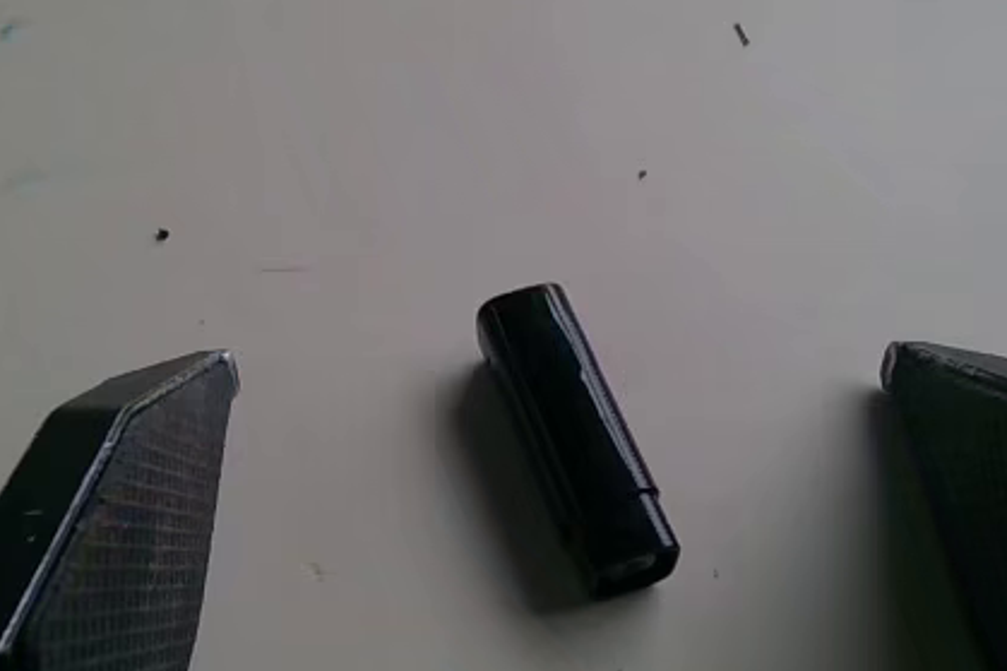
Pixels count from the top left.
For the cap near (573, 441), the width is 1.0 centimetres.
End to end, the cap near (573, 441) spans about 3.5 centimetres.
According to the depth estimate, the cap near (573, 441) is 9.7 centimetres from the camera.
